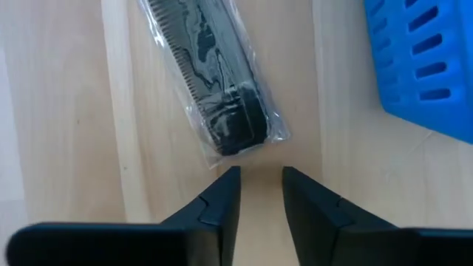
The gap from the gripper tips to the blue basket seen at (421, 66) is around 71 millimeters.
